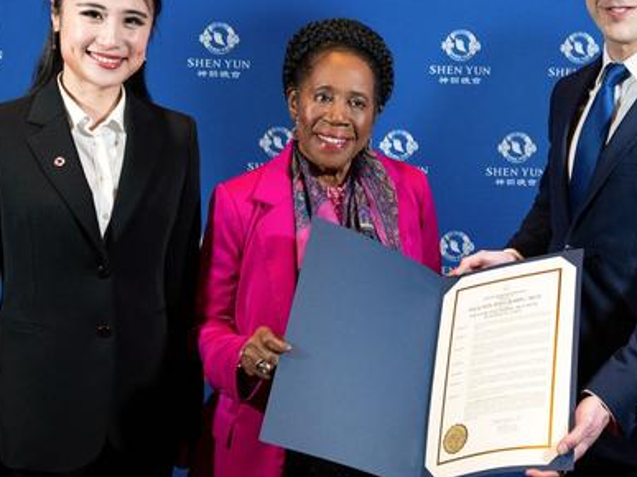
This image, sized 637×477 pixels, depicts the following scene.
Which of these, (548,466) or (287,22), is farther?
(287,22)

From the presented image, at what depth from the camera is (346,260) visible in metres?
1.88

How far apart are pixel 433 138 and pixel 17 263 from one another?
1.59 metres

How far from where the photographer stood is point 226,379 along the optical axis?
1979 millimetres

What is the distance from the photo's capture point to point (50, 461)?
2018mm

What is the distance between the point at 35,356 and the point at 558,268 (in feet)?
3.72

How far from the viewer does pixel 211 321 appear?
7.07ft

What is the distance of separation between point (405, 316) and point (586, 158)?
53 cm

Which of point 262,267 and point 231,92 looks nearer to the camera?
point 262,267

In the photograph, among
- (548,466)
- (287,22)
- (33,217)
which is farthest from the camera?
(287,22)

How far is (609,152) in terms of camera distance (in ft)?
6.06

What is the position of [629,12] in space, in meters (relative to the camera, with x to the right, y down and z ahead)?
(0.68, -0.50, 1.93)

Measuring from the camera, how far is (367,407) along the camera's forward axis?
1.80m

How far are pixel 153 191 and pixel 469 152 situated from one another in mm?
1374

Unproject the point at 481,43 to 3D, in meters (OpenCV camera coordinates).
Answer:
(0.56, -0.67, 3.07)

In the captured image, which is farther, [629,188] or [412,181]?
[412,181]

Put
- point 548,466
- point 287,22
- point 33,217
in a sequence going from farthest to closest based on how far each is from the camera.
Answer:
point 287,22, point 33,217, point 548,466

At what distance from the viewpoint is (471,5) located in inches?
120

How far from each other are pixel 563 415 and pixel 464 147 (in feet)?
5.46

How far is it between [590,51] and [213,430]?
184cm

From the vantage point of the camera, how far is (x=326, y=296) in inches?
73.2

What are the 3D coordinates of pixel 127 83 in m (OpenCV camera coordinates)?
(-0.47, -0.39, 2.29)

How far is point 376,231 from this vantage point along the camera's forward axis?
2.14 meters
